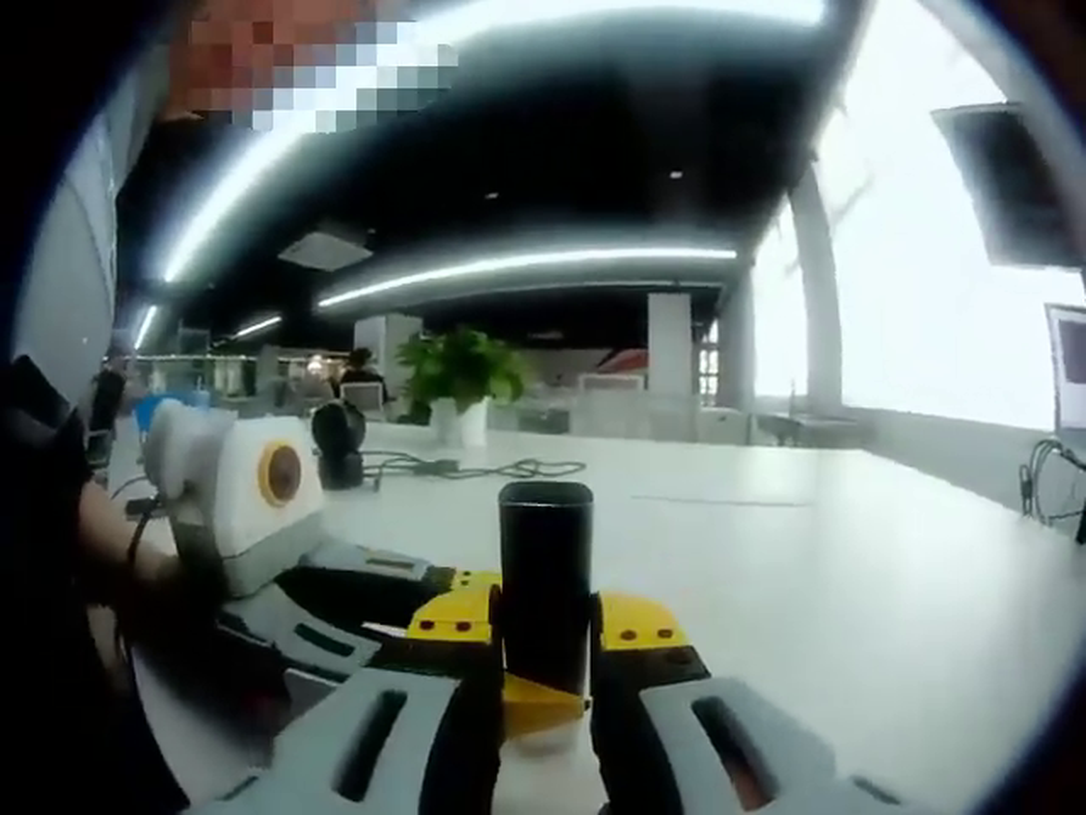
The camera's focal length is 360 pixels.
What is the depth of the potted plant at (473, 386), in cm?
92.4
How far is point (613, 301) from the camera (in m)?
4.786
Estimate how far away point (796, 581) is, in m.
0.242
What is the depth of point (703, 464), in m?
0.739
